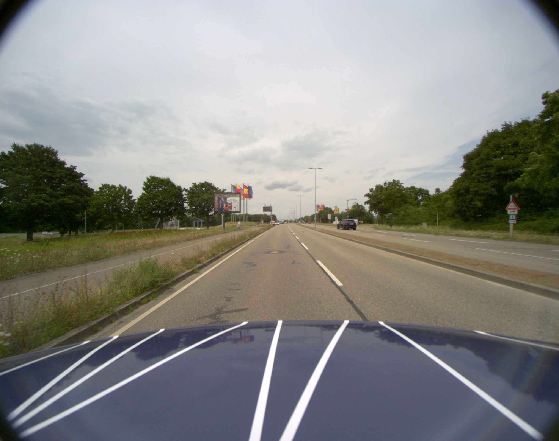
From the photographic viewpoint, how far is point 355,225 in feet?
95.0

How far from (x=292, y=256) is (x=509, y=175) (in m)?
29.5

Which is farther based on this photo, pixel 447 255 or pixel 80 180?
pixel 80 180

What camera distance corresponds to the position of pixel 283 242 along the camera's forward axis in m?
15.4

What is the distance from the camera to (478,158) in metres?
24.0

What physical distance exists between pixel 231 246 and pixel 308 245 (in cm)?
511

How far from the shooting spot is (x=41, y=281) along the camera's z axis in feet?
17.7

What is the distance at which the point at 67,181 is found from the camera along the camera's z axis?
100 ft

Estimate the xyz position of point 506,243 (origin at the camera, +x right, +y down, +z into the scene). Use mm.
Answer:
(16874, 1527, 14680)

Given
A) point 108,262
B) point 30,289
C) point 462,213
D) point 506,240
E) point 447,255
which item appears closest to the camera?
point 30,289

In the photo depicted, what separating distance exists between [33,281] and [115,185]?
2088 inches

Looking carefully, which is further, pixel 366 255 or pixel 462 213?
pixel 462 213

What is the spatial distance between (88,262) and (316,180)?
30348mm

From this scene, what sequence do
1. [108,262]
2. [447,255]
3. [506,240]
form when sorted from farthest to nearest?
1. [506,240]
2. [447,255]
3. [108,262]

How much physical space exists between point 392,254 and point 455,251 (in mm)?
4276

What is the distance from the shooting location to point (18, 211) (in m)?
26.7

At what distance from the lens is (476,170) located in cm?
2300

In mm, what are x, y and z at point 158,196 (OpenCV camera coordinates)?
(-28700, -6231, 46042)

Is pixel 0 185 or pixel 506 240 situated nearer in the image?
pixel 506 240

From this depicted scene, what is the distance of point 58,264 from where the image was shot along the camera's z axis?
21.4 ft

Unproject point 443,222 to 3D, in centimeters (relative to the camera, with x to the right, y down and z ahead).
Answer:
(2655, -10, 3200)

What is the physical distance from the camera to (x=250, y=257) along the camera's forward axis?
925 centimetres

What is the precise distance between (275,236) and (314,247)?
841cm
